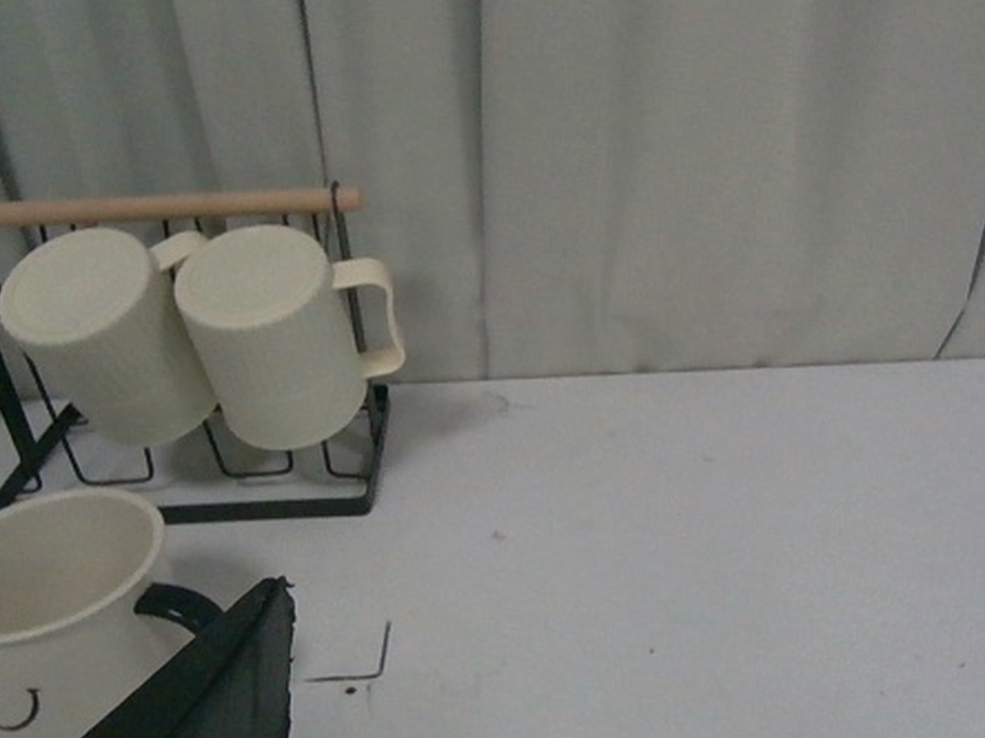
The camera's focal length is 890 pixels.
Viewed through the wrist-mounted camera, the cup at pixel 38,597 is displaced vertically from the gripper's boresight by 0.218 m down.
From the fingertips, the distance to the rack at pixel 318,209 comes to 0.420 m.
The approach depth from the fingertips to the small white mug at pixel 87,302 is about 0.306 m.
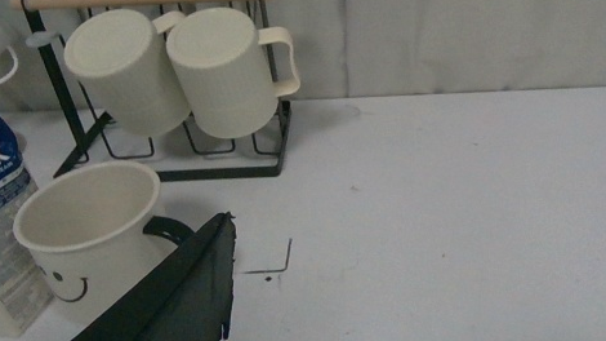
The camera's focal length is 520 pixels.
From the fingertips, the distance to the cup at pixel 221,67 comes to 0.349 m.
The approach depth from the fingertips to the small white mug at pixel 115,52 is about 0.307 m.
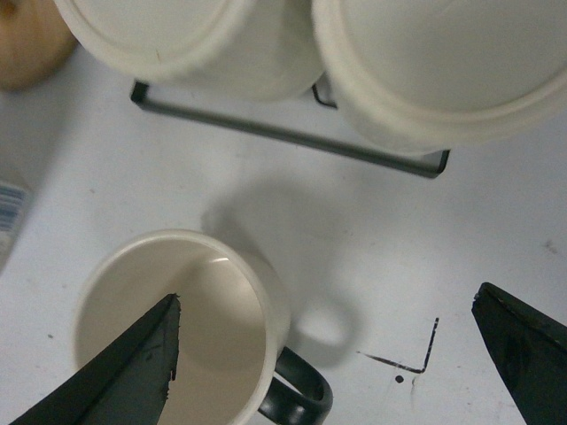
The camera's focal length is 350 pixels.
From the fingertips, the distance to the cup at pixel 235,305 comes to 0.143 m.
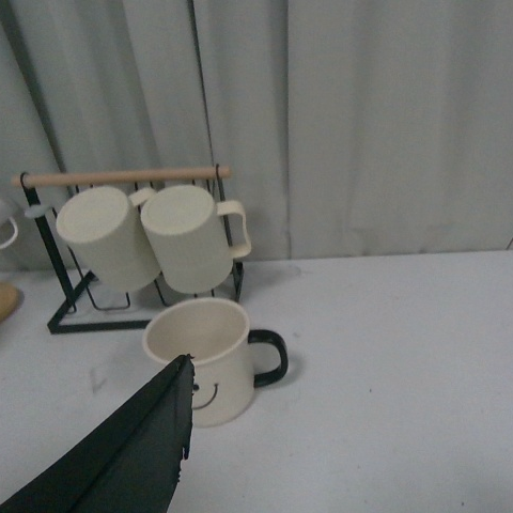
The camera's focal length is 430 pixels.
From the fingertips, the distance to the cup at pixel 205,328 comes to 0.349 m.
